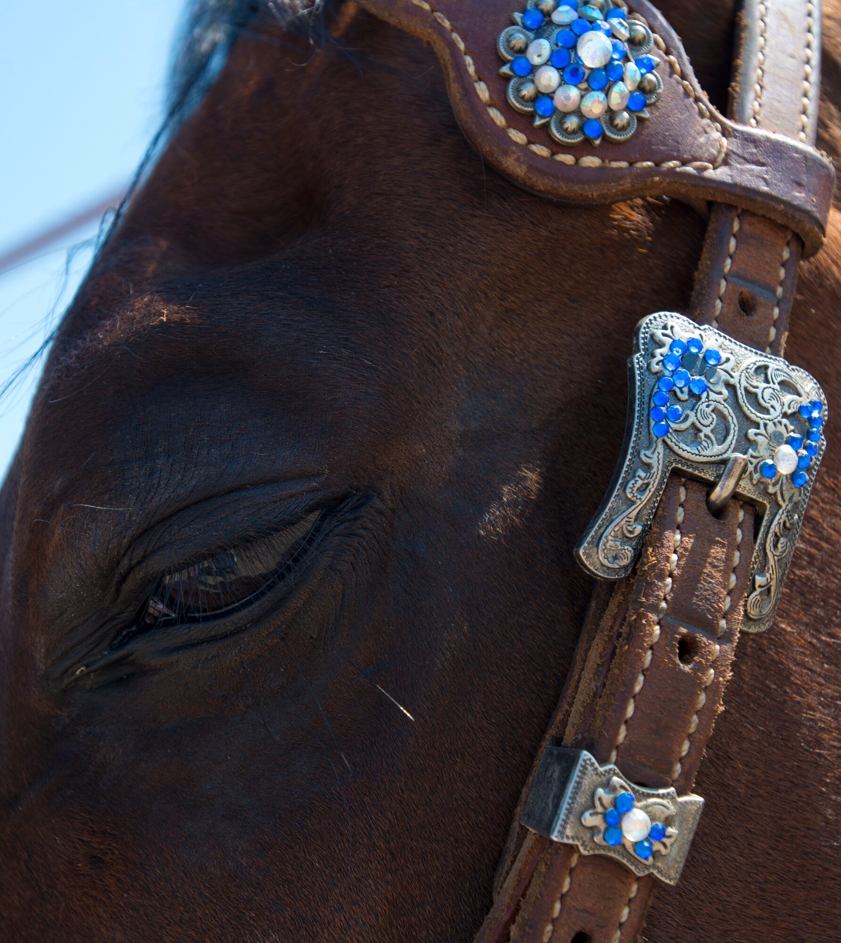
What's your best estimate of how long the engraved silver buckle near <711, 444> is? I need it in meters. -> Roughly 0.055 meters.
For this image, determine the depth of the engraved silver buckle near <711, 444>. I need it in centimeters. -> Roughly 23.2 centimeters.
